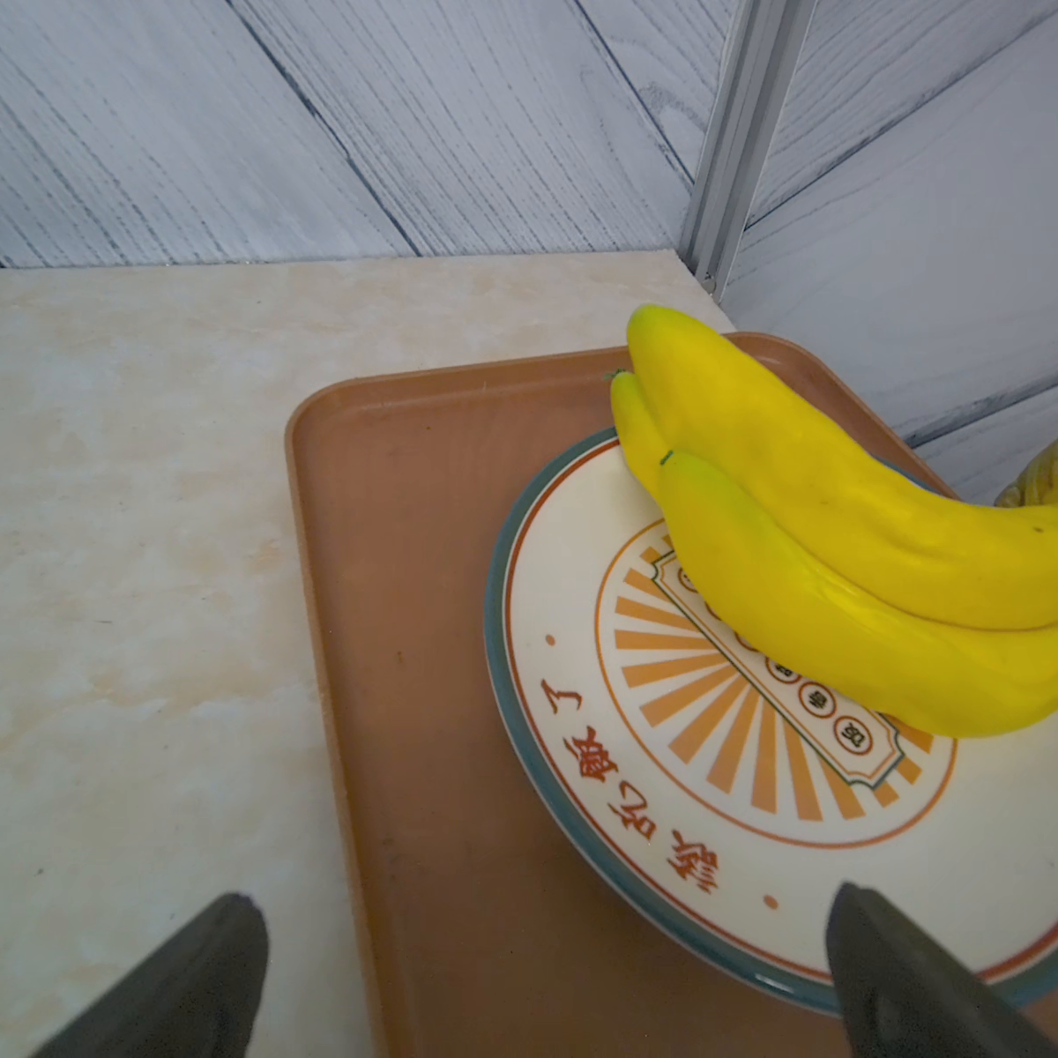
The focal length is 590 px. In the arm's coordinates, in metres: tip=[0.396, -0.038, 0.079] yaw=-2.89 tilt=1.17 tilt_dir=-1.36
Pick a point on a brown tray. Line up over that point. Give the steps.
Brown tray: pixel (511, 960)
Spot straight below the gripper: (528, 957)
Gap right in the picture ~ -0.003 m
Gap up in the picture ~ 0.000 m
Picture right, in the arm's axes = (cos(yaw), sin(yaw)) = (cos(-2.89), sin(-2.89)) = (-0.969, -0.249)
Picture up, in the arm's axes = (-sin(yaw), cos(yaw)) = (0.249, -0.969)
Move = gap right * picture right + gap up * picture up = -0.003 * (-0.969, -0.249) + 0.000 * (0.249, -0.969) = (0.003, 0.001) m
New position = tip + move = (0.396, -0.038) + (0.003, 0.001) = (0.399, -0.037) m
Distance to move = sqrt(0.003**2 + 0.001**2) = 0.003 m
Lined up already (within 0.02 m)? 0.003 < 0.02, so yes
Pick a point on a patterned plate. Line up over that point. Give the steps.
Patterned plate: pixel (729, 787)
Spot straight below the gripper: (528, 957)
Gap right in the picture ~ 0.054 m
Gap up in the picture ~ 0.038 m
Picture right, in the arm's axes = (cos(yaw), sin(yaw)) = (cos(-2.89), sin(-2.89)) = (-0.969, -0.249)
Picture up, in the arm's axes = (-sin(yaw), cos(yaw)) = (0.249, -0.969)
Move = gap right * picture right + gap up * picture up = 0.054 * (-0.969, -0.249) + 0.038 * (0.249, -0.969) = (-0.043, -0.050) m
New position = tip + move = (0.396, -0.038) + (-0.043, -0.050) = (0.353, -0.088) m
Distance to move = sqrt((-0.043)**2 + (-0.050)**2) = 0.066 m
Lined up already (within 0.02 m)? 0.066 >= 0.02, so no
